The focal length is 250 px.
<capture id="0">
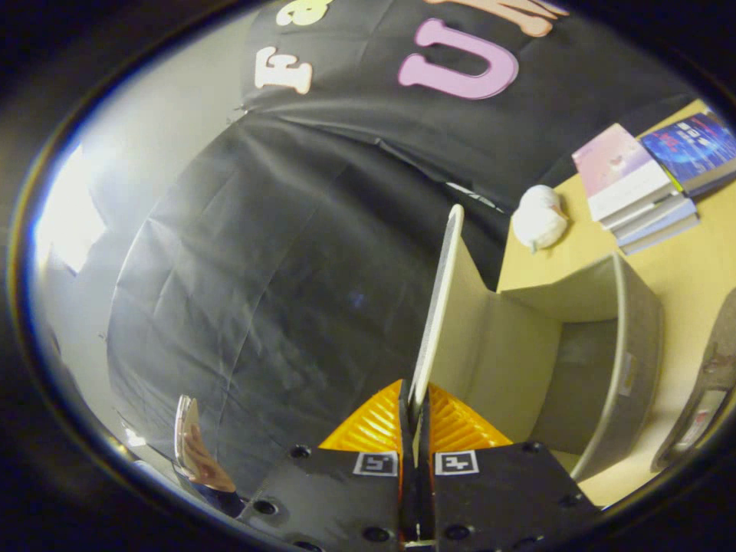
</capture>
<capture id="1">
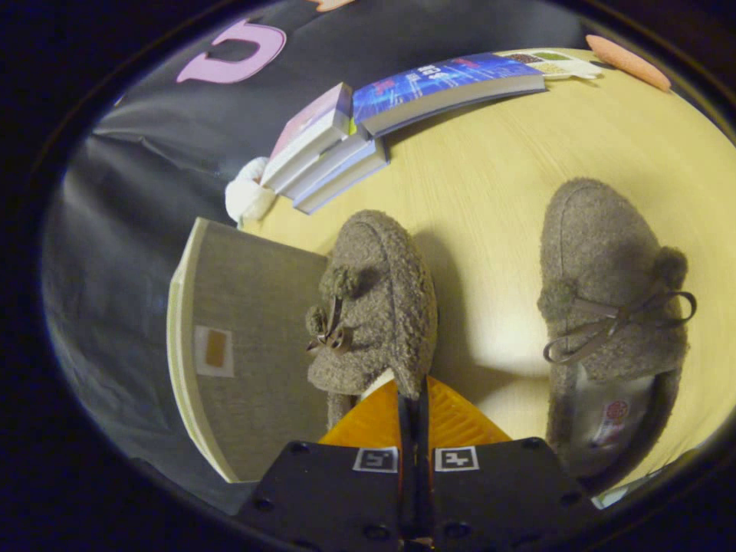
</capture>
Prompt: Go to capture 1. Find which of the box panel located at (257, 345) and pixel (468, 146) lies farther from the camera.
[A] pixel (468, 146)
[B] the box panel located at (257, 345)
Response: [A]

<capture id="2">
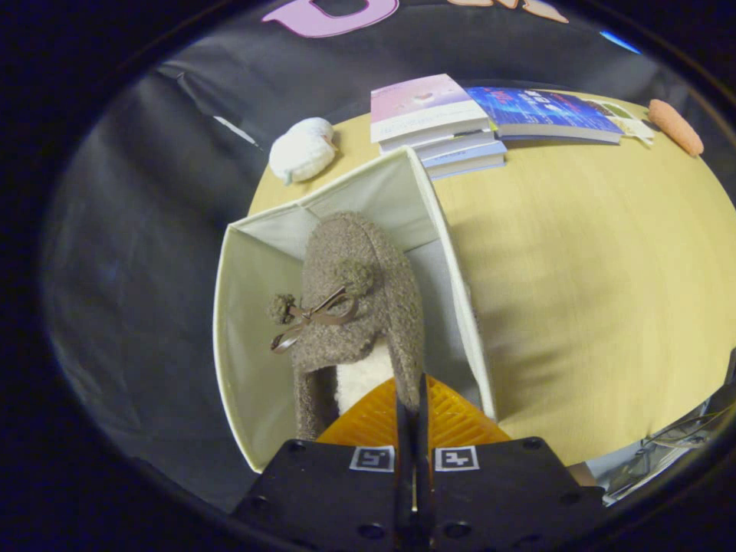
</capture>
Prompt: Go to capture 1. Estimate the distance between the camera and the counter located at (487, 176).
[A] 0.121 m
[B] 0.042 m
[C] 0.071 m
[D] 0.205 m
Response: [D]

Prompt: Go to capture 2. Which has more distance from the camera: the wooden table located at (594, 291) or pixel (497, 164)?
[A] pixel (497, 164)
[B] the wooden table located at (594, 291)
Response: [A]

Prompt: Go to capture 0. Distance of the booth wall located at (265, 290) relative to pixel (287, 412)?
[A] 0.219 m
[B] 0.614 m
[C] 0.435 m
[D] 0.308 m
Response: [C]

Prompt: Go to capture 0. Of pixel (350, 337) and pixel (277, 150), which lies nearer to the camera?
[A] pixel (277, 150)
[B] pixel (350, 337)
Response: [B]

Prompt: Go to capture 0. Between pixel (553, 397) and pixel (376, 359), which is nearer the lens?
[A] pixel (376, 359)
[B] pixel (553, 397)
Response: [B]

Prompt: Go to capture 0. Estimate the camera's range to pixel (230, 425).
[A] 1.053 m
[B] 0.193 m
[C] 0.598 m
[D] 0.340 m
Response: [C]

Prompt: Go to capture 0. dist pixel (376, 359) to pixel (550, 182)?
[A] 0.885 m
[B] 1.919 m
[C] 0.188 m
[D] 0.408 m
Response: [A]

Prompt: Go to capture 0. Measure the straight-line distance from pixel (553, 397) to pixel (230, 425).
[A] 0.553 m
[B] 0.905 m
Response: [B]

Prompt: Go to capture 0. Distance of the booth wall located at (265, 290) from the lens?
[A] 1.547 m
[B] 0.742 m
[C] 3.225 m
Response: [B]

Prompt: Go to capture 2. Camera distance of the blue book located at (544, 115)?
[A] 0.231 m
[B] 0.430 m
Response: [A]

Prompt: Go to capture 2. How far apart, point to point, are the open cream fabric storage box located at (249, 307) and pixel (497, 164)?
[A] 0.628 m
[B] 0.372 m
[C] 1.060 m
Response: [B]

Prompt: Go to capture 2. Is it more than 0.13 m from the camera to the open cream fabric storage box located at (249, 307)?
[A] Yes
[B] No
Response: [A]

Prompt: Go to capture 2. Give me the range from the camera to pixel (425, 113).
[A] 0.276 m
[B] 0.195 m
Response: [A]

